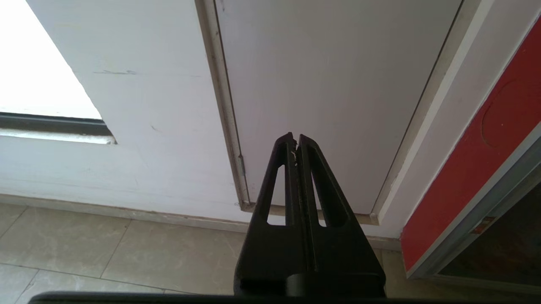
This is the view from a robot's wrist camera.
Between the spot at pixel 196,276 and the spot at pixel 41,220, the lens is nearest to the spot at pixel 196,276.
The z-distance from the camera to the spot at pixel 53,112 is 1028 millimetres.
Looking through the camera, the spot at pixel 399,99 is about 735 millimetres away.
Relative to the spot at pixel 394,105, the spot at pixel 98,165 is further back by 357 millimetres.
